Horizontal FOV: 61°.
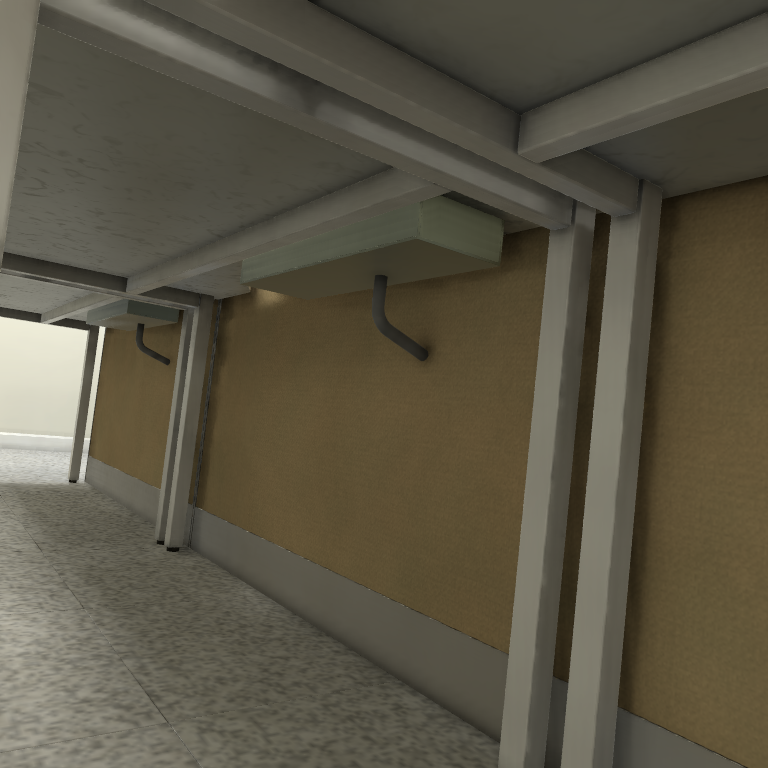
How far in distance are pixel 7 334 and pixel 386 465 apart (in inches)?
147.69

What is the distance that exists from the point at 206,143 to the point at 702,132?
1.764 ft

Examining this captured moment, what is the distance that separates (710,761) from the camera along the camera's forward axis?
2.212 feet

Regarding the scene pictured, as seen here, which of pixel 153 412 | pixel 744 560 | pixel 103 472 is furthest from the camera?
pixel 103 472

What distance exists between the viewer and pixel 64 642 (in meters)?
1.083

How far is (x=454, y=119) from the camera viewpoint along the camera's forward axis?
22.51 inches

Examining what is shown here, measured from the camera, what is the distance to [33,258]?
1597mm

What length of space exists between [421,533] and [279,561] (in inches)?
19.44

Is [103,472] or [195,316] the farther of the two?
[103,472]

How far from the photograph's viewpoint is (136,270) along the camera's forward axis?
1613 mm

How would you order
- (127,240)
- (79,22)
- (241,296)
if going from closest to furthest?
1. (79,22)
2. (127,240)
3. (241,296)

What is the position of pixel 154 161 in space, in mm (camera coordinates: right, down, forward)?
(-300, -291, 854)

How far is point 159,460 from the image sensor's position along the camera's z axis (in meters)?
2.193

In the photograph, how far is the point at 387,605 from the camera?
44.40 inches

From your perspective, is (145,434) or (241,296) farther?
(145,434)

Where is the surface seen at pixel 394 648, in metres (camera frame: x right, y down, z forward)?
(0.018, 0.445, 1.099)

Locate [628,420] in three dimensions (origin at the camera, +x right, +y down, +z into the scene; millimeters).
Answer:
(271, 40, 724)

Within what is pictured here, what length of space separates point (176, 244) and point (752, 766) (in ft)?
3.956

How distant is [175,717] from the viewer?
2.858 ft

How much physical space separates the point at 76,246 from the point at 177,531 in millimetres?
816

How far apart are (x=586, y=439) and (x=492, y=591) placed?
26.8 cm

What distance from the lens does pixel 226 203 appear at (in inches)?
39.28
